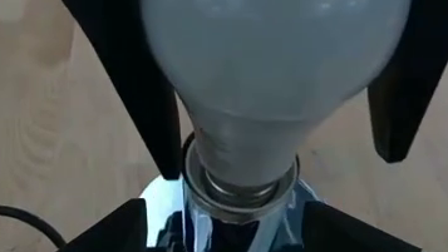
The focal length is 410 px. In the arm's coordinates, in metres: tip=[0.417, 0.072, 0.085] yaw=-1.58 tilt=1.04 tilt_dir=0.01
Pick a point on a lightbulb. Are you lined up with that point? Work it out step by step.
Lightbulb: at (276, 5)
Where the gripper would land if lowered vertically: (222, 214)
Offset right in the image ≈ 0.006 m
Offset up in the image ≈ 0.005 m
Image right, in the arm's axes = (cos(yaw), sin(yaw)) = (cos(-1.58), sin(-1.58)) = (-0.009, -1.000)
Image up, in the arm's axes = (-sin(yaw), cos(yaw)) = (1.000, -0.009)
Move = offset right · image right + offset up · image up = 0.006 · (-0.009, -1.000) + 0.005 · (1.000, -0.009) = (0.005, -0.006) m
Target = tip + move = (0.417, 0.072) + (0.005, -0.006) = (0.422, 0.066) m
Length of the move = √(0.005² + (-0.006)²) = 0.008 m
Lined up (within 0.02 m)? 0.008 < 0.02, so yes
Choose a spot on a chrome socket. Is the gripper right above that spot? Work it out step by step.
Chrome socket: at (235, 246)
Where the gripper would land if lowered vertically: (222, 214)
Offset right in the image ≈ 0.006 m
Offset up in the image ≈ 0.008 m, after correcting for the viewing angle (in raw pixels, the point is below the landing spot)
Image right, in the arm's axes = (cos(yaw), sin(yaw)) = (cos(-1.58), sin(-1.58)) = (-0.009, -1.000)
Image up, in the arm's axes = (-sin(yaw), cos(yaw)) = (1.000, -0.009)
Move = offset right · image right + offset up · image up = 0.006 · (-0.009, -1.000) + 0.008 · (1.000, -0.009) = (0.008, -0.006) m
Target = tip + move = (0.417, 0.072) + (0.008, -0.006) = (0.425, 0.066) m
Length of the move = √(0.008² + (-0.006)²) = 0.010 m
Lined up (within 0.02 m)? 0.010 < 0.02, so yes
